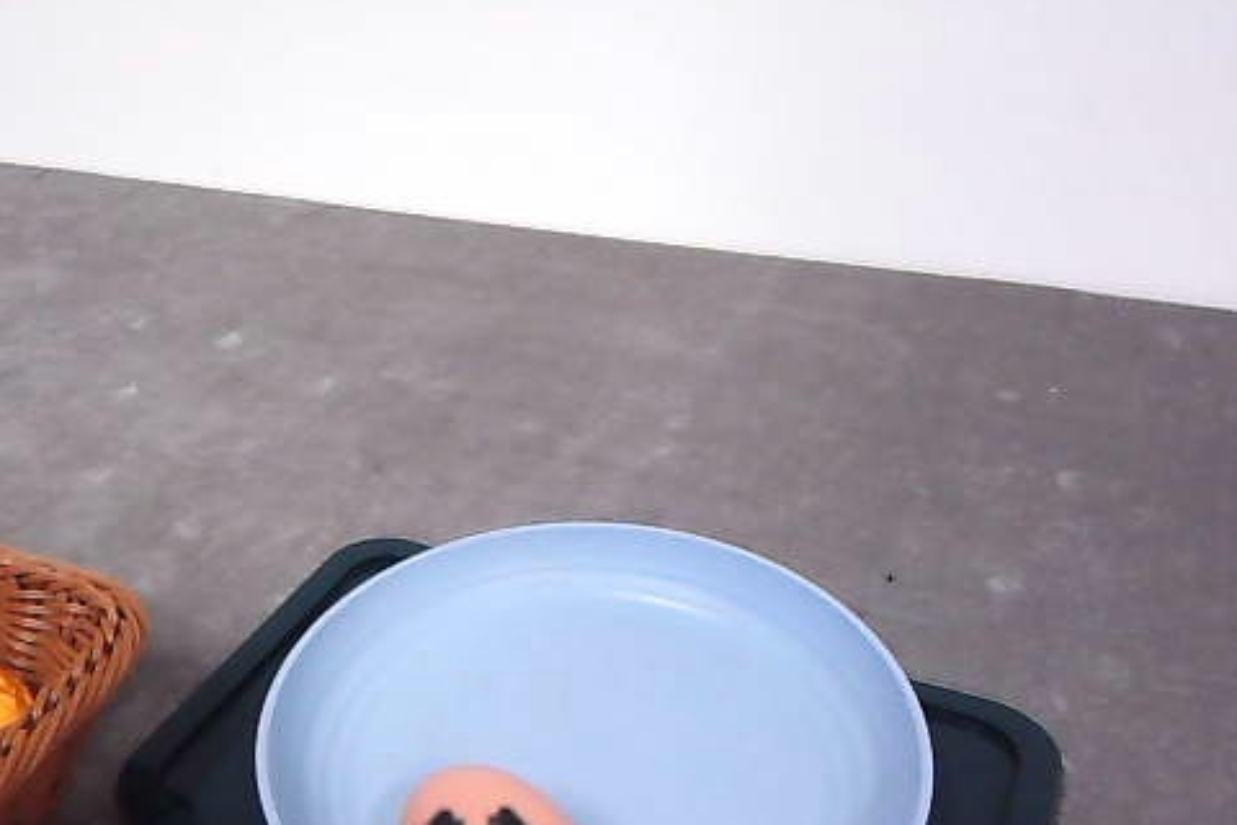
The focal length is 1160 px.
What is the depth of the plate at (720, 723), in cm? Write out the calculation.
True size ≈ 19.8 cm
Edges: (278, 672), (925, 817)
Apparent size = √((925 - 278)² + (817 - 672)²) = 663 px
Distance from the camera = focal length × true size / apparent size = 1160 × 19.8 / 663 = 34.6 cm
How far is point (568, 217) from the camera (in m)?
0.752
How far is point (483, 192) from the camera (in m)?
0.767
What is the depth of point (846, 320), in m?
0.632
